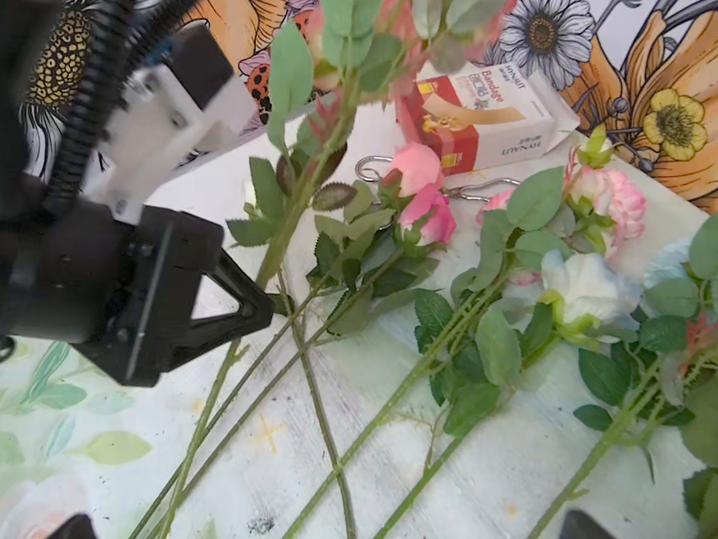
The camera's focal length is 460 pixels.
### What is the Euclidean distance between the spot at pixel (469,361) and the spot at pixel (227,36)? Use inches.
Straight line: 16.6 inches.

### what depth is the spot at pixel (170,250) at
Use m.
That's 0.169 metres.

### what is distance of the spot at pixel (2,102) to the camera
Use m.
Its depth is about 0.116 metres.

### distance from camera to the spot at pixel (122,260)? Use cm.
Close to 17.8 centimetres.

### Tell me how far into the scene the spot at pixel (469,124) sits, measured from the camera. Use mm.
Around 470 millimetres.

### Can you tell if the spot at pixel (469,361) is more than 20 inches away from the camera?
no

